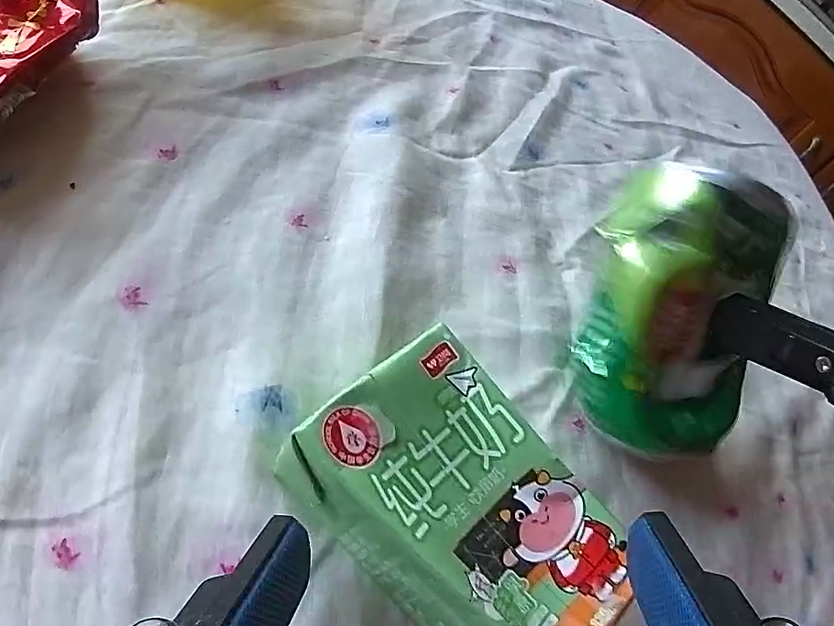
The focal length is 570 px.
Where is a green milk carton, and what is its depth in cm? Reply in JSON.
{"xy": [436, 487], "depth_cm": 12.2}
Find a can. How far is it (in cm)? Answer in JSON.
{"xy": [685, 235], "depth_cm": 14.6}
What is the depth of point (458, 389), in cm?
13.3
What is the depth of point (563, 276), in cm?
21.1
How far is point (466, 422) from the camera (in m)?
0.131
